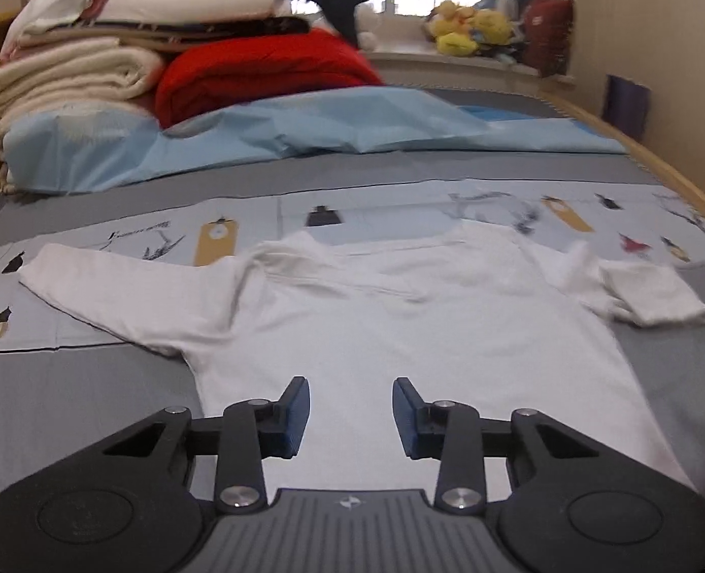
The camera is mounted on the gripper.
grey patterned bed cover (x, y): (58, 402)
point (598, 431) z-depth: 29.0 centimeters
